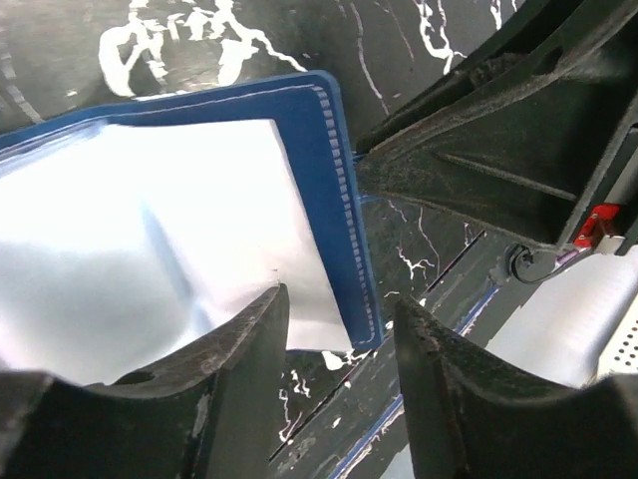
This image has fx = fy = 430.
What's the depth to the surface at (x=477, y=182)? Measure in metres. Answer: 0.150
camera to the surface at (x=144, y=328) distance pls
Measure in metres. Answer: 0.170
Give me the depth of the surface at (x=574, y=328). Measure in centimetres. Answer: 55.0
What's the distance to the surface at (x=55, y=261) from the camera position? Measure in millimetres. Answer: 145
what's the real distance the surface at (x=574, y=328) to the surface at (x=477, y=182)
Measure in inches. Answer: 20.1
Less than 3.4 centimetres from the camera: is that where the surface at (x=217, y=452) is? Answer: No.
